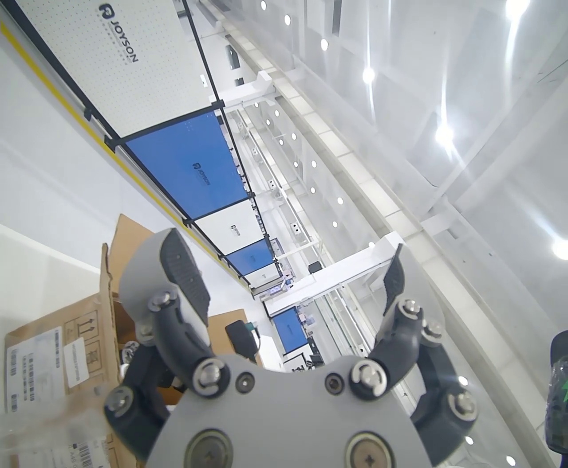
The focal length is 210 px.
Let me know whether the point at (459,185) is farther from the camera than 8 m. no
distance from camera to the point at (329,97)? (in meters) 6.122 m
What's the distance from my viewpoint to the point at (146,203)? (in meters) 2.207 m
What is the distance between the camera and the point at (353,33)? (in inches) 181.8 in
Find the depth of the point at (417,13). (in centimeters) 337.5 cm
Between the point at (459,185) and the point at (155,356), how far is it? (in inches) 211.1 in
